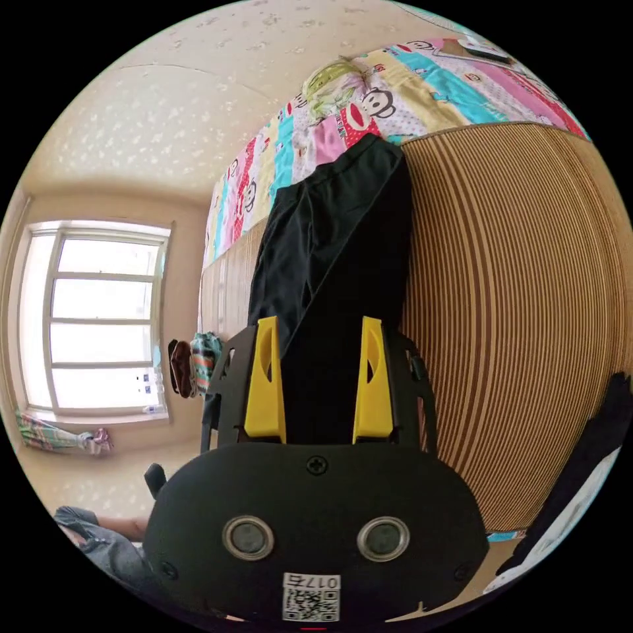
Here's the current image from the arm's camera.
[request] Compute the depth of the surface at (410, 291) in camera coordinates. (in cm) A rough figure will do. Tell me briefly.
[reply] It's about 25 cm away.
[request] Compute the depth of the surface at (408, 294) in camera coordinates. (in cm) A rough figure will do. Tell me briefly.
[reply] It's about 25 cm away.
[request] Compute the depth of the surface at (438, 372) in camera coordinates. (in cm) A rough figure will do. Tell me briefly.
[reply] It's about 22 cm away.
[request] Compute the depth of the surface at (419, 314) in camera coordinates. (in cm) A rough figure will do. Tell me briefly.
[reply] It's about 24 cm away.
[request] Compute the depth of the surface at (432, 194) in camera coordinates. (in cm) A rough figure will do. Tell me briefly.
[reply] It's about 20 cm away.
